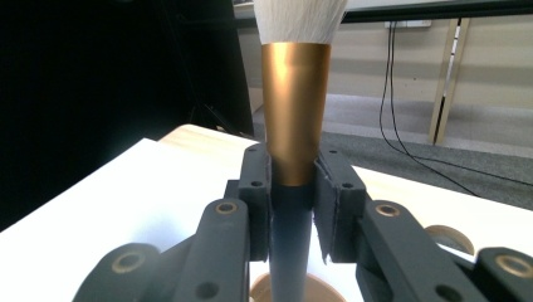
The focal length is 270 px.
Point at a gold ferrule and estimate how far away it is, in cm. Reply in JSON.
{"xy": [294, 61], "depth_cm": 7.1}
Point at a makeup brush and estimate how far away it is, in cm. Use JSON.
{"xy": [297, 22], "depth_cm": 7.0}
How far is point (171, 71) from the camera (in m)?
1.324
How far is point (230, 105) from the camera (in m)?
1.392
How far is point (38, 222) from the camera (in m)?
0.413
